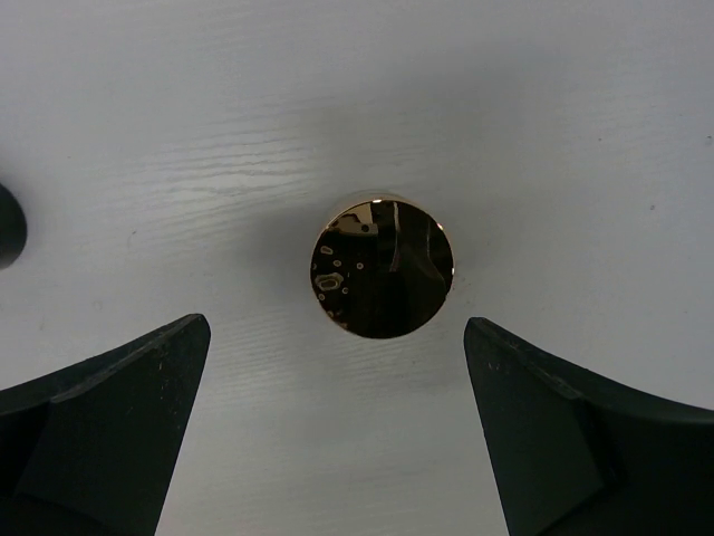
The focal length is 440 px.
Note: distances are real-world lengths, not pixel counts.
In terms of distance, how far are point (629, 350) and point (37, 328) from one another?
0.989ft

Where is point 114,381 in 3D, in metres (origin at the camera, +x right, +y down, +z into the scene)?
(-0.051, 0.023, 0.093)

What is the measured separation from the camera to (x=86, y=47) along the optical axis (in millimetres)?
183

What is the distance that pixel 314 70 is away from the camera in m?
0.190

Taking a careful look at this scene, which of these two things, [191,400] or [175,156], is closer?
[191,400]

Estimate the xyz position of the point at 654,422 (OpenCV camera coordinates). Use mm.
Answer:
(41, 20, 58)

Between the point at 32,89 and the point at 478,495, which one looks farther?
the point at 478,495

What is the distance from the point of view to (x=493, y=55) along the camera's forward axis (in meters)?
0.193

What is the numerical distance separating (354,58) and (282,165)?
0.056m

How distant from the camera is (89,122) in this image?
0.621 feet

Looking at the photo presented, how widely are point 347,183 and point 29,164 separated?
0.142 m

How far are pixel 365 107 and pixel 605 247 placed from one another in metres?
0.137

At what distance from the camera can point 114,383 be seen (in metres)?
0.093

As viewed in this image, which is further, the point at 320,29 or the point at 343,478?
the point at 343,478

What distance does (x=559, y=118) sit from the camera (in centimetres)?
20.0

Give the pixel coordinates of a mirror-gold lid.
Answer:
[382,269]

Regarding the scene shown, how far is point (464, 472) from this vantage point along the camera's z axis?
0.790 ft

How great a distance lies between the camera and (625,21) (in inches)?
7.58
